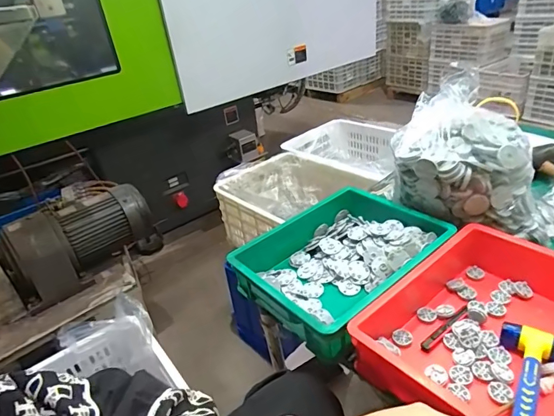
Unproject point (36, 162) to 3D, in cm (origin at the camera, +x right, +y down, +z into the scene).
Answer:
(-116.5, -22.0, 193.3)

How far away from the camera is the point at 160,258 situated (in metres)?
2.258

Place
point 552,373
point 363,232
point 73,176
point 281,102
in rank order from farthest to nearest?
point 281,102
point 73,176
point 363,232
point 552,373

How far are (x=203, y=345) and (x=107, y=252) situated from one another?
58.7 cm

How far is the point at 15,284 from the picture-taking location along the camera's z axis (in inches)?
49.14

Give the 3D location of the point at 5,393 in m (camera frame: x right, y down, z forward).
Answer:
(-0.175, 0.120, 0.260)

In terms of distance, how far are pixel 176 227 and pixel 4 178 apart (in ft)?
2.981

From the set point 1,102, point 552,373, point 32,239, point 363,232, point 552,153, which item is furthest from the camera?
point 1,102

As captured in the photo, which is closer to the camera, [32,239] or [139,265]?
[32,239]

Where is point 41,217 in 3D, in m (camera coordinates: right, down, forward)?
(-0.764, 0.029, 1.300)

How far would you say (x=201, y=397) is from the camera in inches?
14.03

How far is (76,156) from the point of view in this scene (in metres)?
2.013

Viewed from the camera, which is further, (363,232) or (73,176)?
(73,176)

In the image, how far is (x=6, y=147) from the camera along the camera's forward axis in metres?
1.557

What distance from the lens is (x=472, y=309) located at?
0.623 metres

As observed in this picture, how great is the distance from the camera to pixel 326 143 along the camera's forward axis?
5.619 feet

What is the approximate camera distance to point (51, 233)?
4.251 feet

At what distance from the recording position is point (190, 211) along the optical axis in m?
2.437

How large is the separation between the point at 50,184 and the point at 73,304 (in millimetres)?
1002

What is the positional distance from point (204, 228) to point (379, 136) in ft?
3.923

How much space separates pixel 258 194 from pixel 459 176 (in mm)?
833

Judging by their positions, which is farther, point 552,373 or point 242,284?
point 242,284

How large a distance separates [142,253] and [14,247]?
103.0 cm
